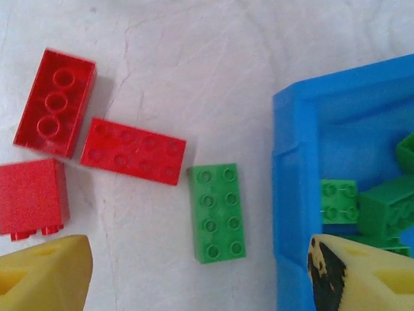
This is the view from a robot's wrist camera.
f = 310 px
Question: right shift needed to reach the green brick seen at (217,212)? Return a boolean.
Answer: true

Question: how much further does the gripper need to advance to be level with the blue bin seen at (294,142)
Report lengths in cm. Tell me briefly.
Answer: About 10.4 cm.

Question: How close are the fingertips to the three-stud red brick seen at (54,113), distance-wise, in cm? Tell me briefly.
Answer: It's 14.1 cm.

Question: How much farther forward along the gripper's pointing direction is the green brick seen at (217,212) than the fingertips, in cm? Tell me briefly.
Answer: Something like 9.6 cm.

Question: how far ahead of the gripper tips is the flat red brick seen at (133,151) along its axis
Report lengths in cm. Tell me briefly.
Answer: Around 10.7 cm to go.

